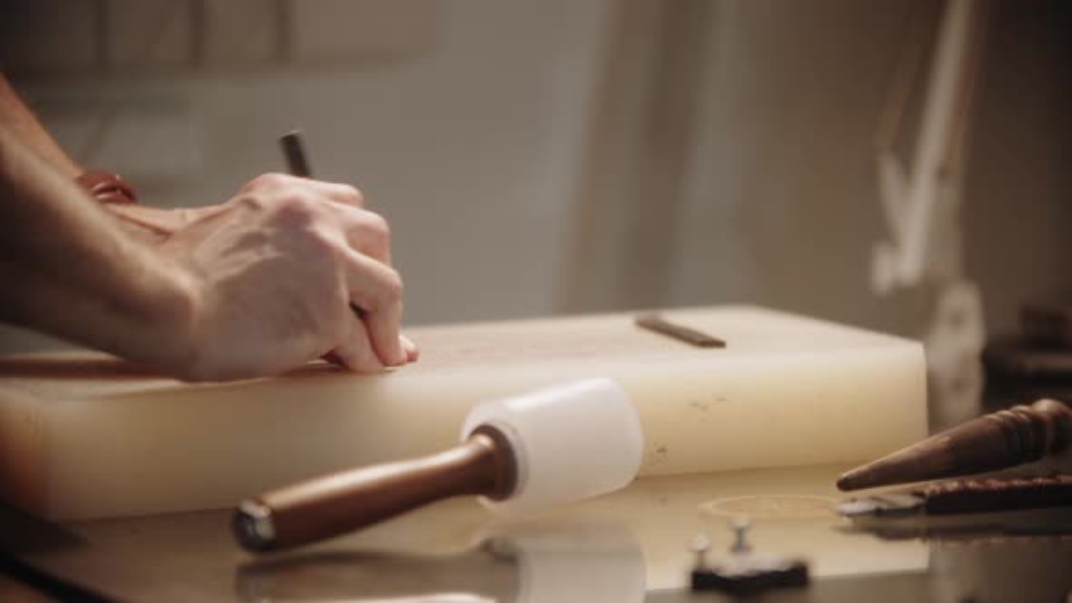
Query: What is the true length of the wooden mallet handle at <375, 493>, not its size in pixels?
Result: 0.15 metres
